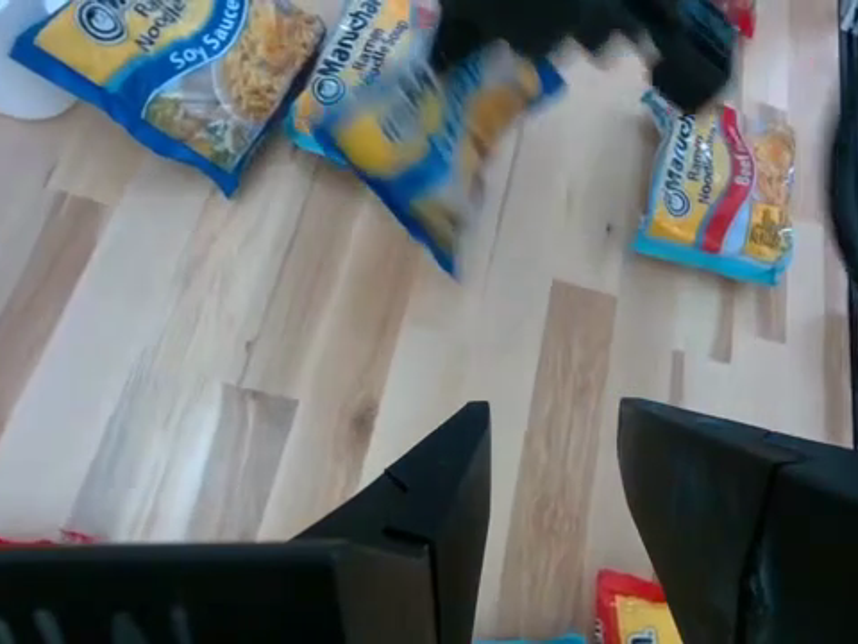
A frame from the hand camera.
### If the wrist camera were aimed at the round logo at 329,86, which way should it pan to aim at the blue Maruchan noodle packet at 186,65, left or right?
left

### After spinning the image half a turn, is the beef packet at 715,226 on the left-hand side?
yes

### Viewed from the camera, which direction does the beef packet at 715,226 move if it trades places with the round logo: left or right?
left

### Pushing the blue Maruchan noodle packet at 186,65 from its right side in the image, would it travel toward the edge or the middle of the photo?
the edge

